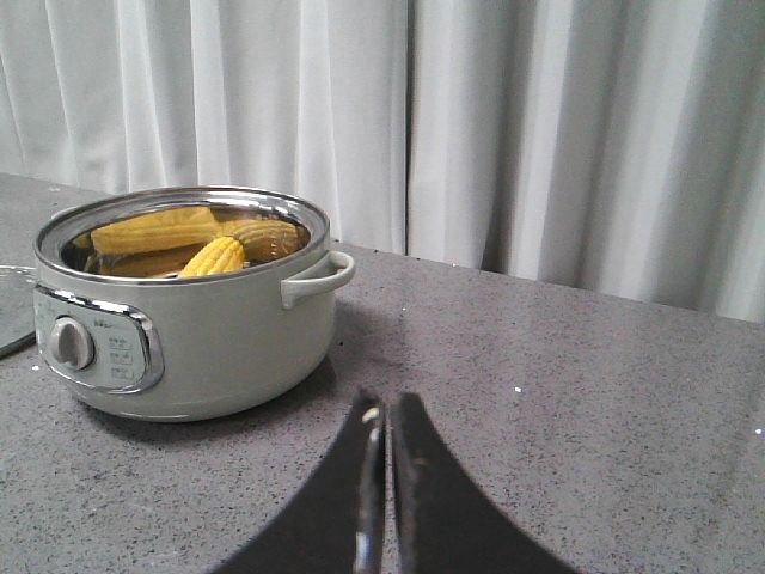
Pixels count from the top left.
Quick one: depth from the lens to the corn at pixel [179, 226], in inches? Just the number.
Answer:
24
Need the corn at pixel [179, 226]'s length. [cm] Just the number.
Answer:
12
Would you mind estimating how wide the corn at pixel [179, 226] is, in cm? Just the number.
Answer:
4
